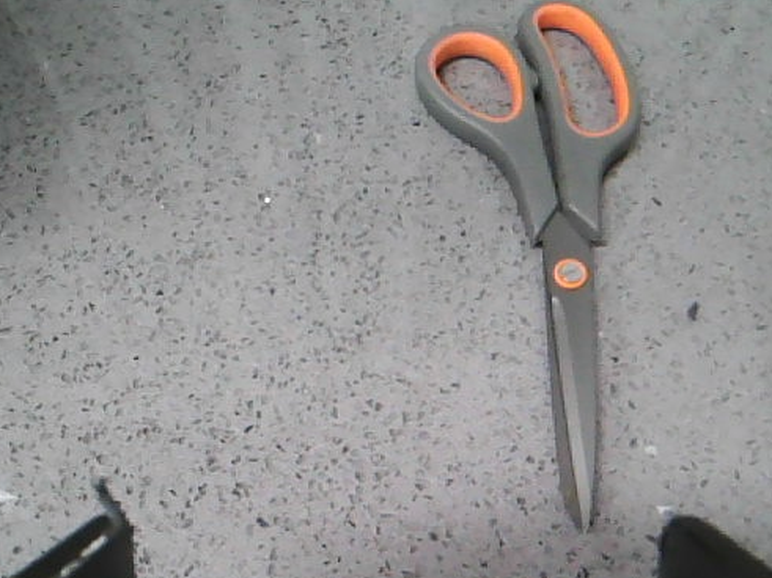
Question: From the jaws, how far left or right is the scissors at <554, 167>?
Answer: 5.3 centimeters to the right

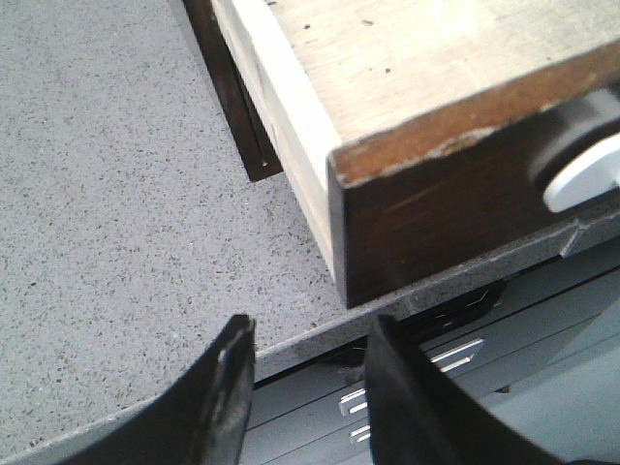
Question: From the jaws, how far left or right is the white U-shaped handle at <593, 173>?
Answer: 6.6 centimeters to the right

